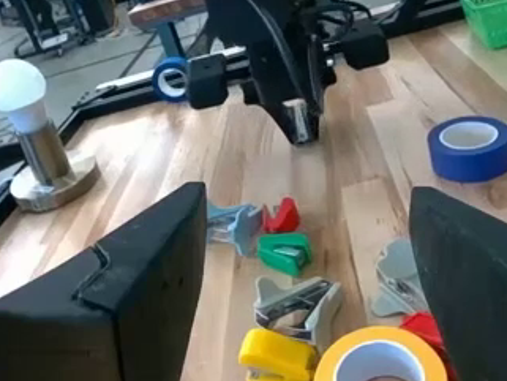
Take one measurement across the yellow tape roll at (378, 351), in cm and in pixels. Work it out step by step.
Physical size ≈ 5.9 cm
Edges: (318, 367), (443, 367)
Apparent size = 443 − 318 = 125 px
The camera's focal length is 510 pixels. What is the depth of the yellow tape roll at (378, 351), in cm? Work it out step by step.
Depth = focal length × physical size ÷ apparent size = 510 × 5.9 ÷ 125 = 24.1 cm
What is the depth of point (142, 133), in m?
0.688
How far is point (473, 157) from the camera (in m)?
0.378
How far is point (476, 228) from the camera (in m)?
0.084
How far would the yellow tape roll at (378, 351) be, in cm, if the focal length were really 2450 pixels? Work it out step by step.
Depth = focal length × physical size ÷ apparent size = 2450 × 5.9 ÷ 125 = 115.6 cm
